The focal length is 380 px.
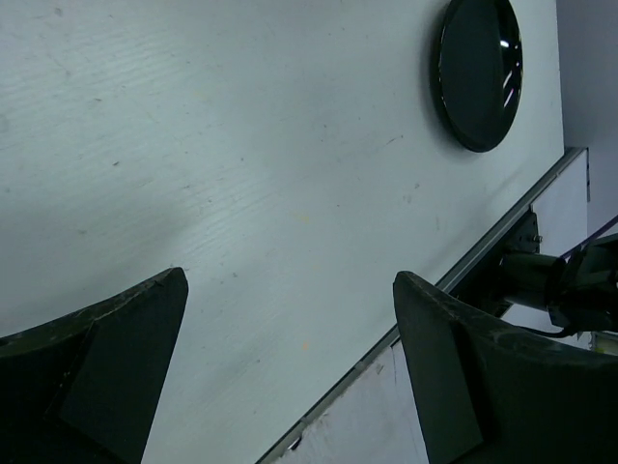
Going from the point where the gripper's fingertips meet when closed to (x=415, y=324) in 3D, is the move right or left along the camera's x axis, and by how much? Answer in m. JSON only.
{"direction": "right", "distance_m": 0.041}

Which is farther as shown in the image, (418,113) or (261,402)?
(418,113)

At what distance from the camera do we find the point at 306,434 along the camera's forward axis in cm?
29.5

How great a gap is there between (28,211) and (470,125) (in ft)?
1.166

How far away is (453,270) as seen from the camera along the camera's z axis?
396 mm

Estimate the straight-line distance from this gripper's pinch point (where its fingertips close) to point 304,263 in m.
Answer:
0.122

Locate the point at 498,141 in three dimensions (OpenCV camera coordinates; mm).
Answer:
(201, -96, 383)

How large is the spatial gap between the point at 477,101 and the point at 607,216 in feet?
1.363

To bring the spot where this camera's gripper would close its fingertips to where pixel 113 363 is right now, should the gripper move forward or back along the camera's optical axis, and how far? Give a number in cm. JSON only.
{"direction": "back", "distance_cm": 5.4}

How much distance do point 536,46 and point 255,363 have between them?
478mm

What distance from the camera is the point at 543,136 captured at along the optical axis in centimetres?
48.8

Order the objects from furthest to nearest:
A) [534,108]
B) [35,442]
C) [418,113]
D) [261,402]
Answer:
[534,108] > [418,113] > [261,402] > [35,442]

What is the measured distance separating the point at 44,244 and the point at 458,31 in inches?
13.84

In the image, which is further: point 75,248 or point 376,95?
point 376,95

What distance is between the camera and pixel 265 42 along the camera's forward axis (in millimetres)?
228

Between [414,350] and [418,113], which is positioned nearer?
[414,350]

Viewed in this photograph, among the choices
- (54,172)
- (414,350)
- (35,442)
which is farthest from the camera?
(54,172)

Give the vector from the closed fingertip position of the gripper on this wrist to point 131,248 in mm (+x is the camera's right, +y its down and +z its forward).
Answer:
(-84, -10, 48)

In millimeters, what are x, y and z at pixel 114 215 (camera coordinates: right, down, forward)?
(-94, -10, 190)

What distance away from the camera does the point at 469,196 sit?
1.298 feet

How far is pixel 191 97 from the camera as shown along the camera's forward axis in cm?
20.6

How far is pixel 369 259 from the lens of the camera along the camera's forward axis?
313mm

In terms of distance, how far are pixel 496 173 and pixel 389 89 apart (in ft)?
0.663

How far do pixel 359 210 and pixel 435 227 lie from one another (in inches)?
4.21

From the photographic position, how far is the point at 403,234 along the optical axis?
1.099 feet

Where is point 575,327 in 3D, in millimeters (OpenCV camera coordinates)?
(268, 90, 368)

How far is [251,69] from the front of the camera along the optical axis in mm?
225
